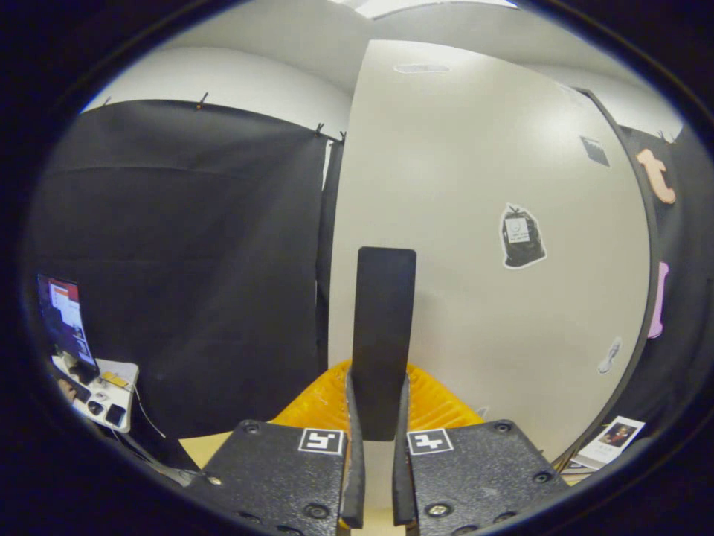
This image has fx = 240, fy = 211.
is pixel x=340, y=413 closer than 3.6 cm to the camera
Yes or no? No.
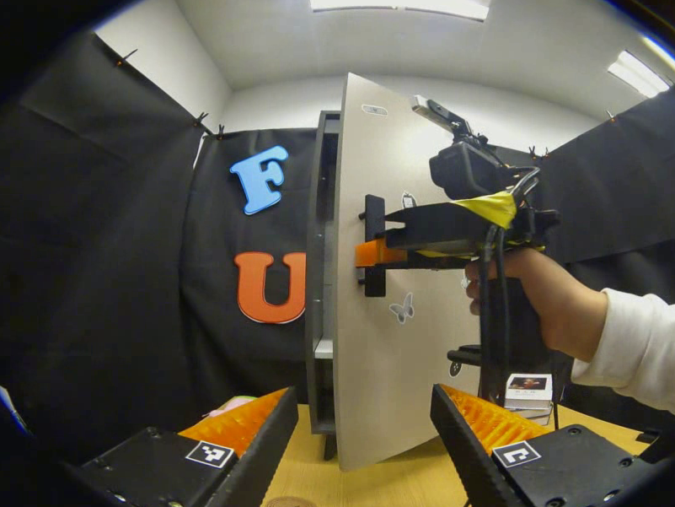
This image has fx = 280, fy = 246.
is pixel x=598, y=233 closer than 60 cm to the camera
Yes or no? No.
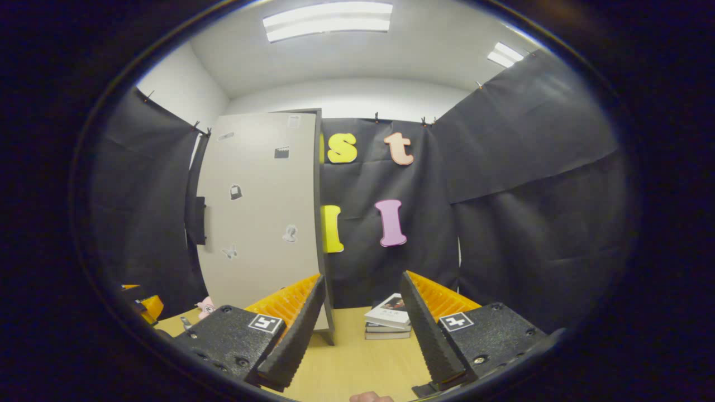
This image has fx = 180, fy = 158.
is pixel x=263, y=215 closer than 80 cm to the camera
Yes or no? Yes.
